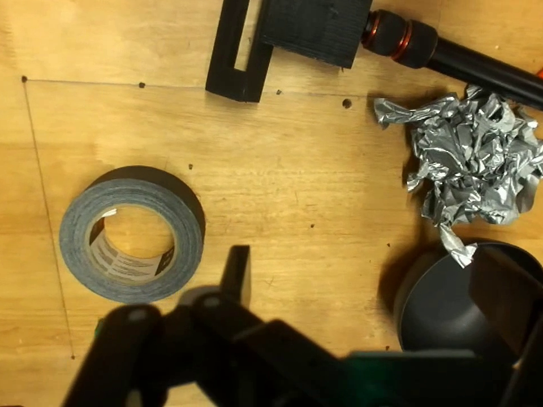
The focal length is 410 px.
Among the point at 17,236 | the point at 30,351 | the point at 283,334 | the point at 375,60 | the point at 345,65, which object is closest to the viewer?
the point at 283,334

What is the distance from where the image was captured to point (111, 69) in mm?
383

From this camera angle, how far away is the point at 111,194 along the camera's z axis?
1.222 feet

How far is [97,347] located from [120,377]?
0.044 feet

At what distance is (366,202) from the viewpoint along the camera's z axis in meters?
0.448

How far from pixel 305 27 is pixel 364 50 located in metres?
0.081

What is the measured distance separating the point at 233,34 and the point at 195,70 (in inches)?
2.05

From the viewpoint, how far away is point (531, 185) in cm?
41.9

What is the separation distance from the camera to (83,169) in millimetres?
411

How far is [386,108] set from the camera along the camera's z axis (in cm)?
38.7

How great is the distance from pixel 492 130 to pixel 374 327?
264 mm

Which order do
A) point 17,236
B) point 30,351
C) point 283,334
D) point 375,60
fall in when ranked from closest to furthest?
point 283,334 < point 375,60 < point 17,236 < point 30,351

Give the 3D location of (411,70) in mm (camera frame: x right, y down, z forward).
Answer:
(138, -131, 405)

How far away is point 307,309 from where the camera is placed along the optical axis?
0.487m

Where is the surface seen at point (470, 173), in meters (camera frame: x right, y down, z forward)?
(0.190, -0.028, 0.391)

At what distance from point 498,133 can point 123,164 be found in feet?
1.182

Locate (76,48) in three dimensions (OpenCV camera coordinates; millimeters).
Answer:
(-173, -137, 375)

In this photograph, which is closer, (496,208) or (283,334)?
(283,334)

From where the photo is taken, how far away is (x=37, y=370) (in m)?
0.482

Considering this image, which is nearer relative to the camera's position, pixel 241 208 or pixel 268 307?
pixel 241 208

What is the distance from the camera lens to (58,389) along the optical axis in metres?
0.493

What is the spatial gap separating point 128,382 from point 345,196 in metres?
0.377
